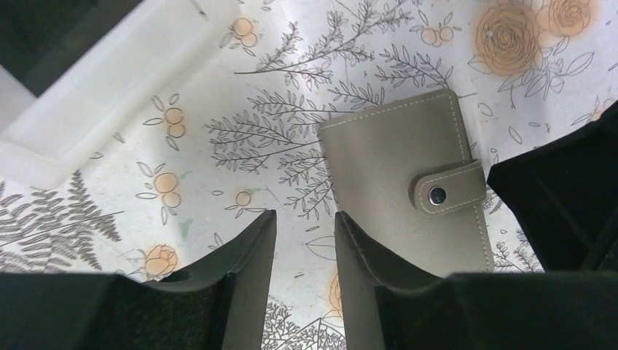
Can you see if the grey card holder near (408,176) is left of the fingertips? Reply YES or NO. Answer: NO
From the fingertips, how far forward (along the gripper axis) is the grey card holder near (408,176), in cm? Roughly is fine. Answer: approx. 4 centimeters
